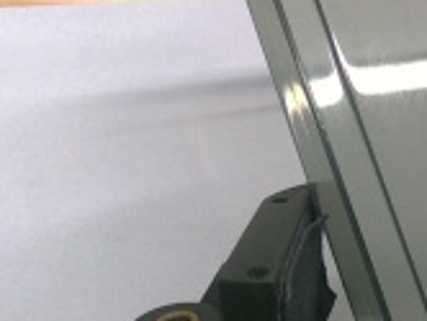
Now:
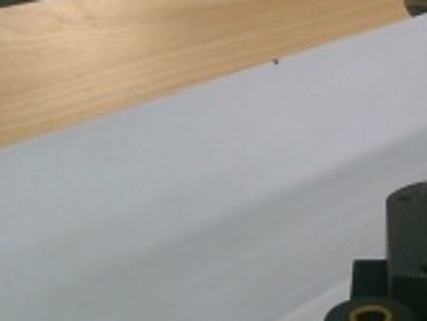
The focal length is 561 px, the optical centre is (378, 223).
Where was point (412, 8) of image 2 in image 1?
out of view
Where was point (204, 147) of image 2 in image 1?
[312, 71]
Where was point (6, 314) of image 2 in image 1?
out of view
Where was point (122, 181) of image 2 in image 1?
[181, 91]
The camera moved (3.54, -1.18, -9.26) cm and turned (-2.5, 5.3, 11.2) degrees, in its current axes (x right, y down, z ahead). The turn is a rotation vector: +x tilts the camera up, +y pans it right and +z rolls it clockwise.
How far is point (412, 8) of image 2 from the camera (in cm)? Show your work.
Same point in image 1: out of view, so can't triangulate
Estimated depth ≈ 38.8 cm
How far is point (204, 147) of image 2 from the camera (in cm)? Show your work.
Same point in image 1: (312, 71)
Lens distortion: small
Without the rotation = (312, 71) rotated by (2.5, -5.3, -11.2) degrees = (226, 63)
Disparity in y = 63 − 147 = -84 px
Pixels from centre = 63 − 223 = -160 px
Depth = (focal length × move down − pixels from centre × move ahead) / disparity = (561 × (-1.18) − (-160) × (-9.26)) / (-84) = (-661.98 − 1481.6) / (-84) = -2143.58 / (-84) = 25.5 cm
